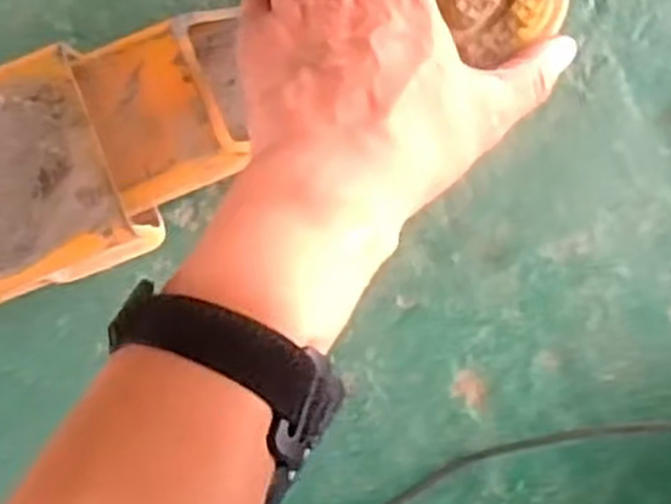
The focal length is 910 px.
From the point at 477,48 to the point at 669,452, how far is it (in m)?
0.279

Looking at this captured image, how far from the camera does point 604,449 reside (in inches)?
21.34

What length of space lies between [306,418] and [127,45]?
0.224 m

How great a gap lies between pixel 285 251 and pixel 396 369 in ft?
0.775

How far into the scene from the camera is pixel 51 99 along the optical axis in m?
0.406

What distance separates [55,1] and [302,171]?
0.276 m

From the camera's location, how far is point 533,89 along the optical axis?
384 mm

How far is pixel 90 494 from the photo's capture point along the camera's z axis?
24.0cm

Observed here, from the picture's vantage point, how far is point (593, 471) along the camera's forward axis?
20.86 inches

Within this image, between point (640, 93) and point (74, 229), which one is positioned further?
point (640, 93)

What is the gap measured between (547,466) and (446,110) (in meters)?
0.254

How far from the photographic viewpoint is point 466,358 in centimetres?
52.6

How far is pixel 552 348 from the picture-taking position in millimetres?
531

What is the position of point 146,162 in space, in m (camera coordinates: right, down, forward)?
(-0.091, -0.043, 0.429)

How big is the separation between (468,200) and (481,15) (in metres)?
0.150

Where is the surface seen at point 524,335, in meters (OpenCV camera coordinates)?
(0.105, 0.046, 0.530)

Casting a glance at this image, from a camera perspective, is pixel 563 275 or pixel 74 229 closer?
pixel 74 229

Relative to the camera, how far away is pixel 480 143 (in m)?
0.370

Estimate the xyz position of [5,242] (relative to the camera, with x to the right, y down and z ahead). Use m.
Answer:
(-0.149, -0.004, 0.400)

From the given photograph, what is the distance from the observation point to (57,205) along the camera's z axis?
1.332 feet
